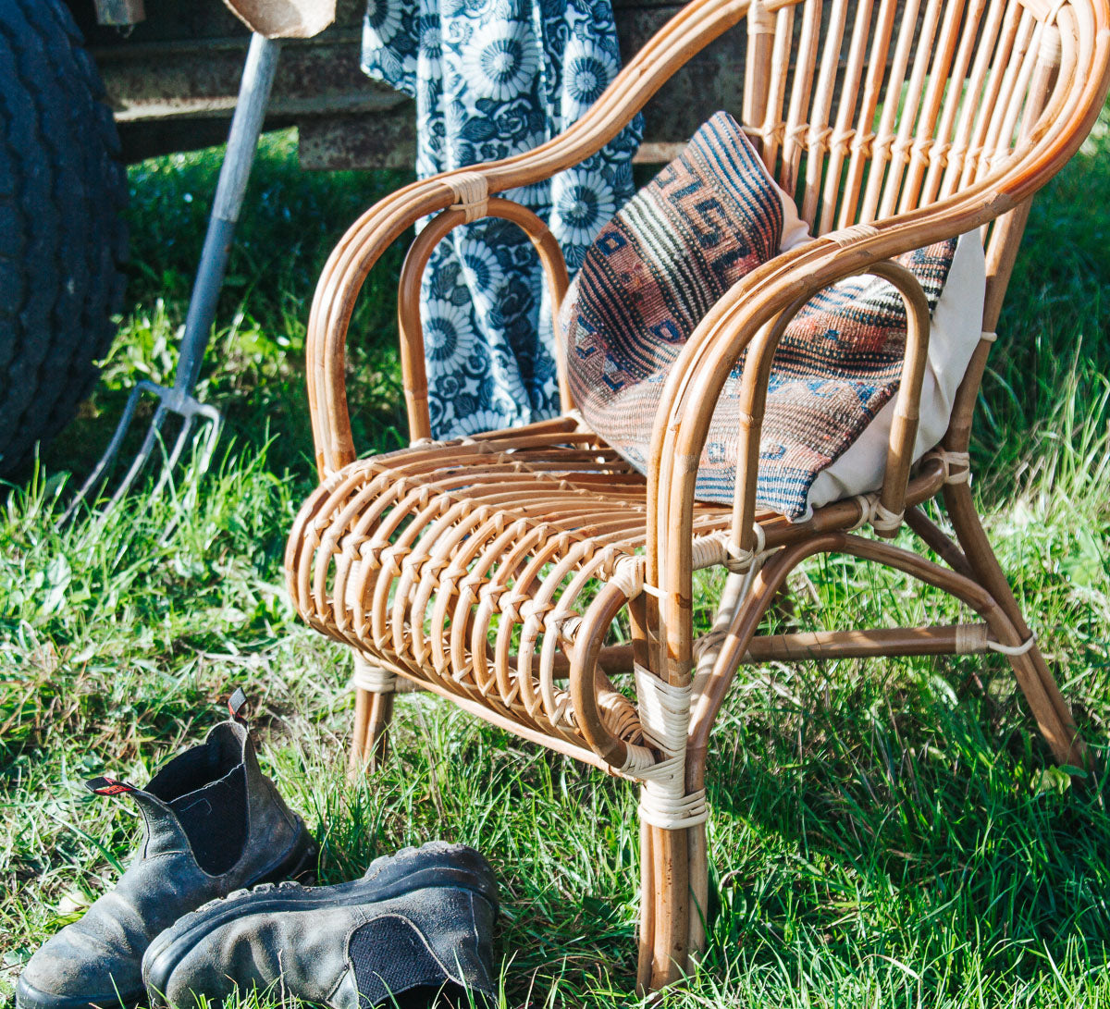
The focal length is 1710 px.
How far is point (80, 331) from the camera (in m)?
2.29
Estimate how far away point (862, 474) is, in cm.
162.5
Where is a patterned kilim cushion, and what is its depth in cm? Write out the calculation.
Position in the image: (684, 286)
Edge pixels: (605, 226), (865, 425)
Size in pixels = √((865 − 605)² + (425 − 226)²) = 327 px
True size ≈ 35.7 cm
Distance = focal length × true size / size in pixels = 1710 × 35.7 / 327 = 186.7 cm
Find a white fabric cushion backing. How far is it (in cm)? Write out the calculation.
Position in the image: (933, 387)
Edge pixels: (811, 509), (984, 255)
Size in pixels = √((984 − 811)² + (509 − 255)²) = 307 px
True size ≈ 29.9 cm
Distance = focal length × true size / size in pixels = 1710 × 29.9 / 307 = 166.5 cm
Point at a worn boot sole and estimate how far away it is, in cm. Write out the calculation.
Position in the image: (302, 898)
Edge pixels: (149, 948), (485, 868)
Size in pixels = √((485 − 149)² + (948 − 868)²) = 345 px
True size ≈ 32.1 cm
Distance = focal length × true size / size in pixels = 1710 × 32.1 / 345 = 159.1 cm
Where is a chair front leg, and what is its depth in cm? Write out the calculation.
Position in the image: (670, 826)
Edge pixels: (643, 599), (676, 979)
Size in pixels = √((676 − 643)² + (979 − 599)²) = 381 px
True size ≈ 34.2 cm
Distance = focal length × true size / size in pixels = 1710 × 34.2 / 381 = 153.5 cm
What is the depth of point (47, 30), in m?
2.21
